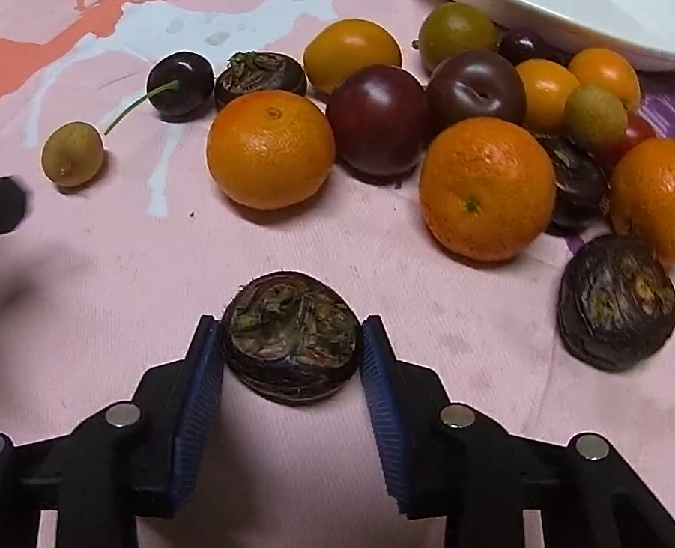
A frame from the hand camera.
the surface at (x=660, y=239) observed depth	5.1in
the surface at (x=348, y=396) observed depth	4.9in
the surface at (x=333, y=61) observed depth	6.7in
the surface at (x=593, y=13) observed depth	9.6in
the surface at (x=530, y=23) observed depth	7.4in
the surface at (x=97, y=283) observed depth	5.5in
